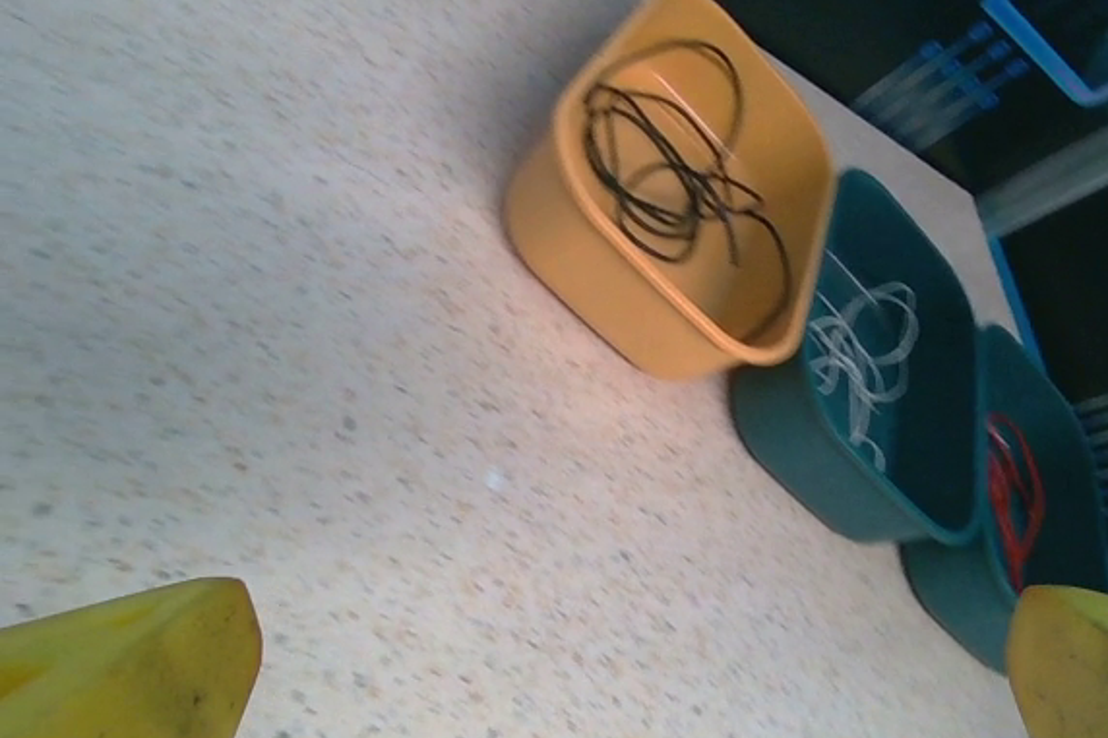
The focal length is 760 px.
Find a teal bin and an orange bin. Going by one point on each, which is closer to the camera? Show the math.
Teal bin: at (795, 427), depth ≈ 38.7 cm
Orange bin: at (678, 318), depth ≈ 34.0 cm
Comparison: 34.0 < 38.7
Closer: orange bin
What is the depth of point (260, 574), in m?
0.241
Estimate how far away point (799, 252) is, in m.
0.437
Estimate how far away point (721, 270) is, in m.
0.471
